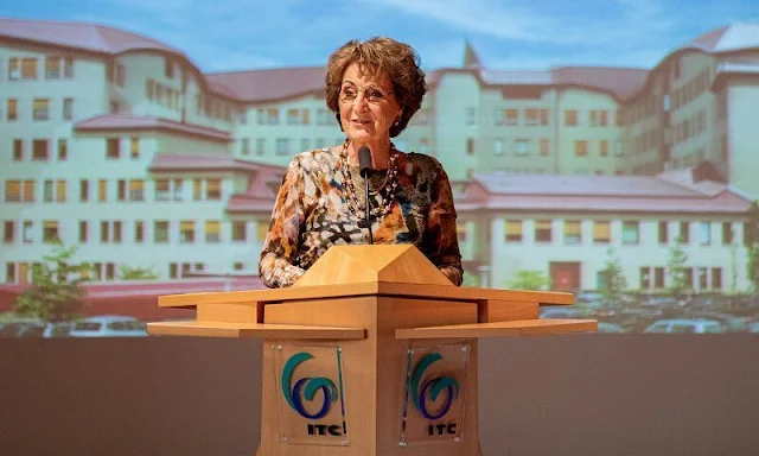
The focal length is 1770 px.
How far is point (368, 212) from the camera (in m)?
4.47
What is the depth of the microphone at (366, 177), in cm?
445.8
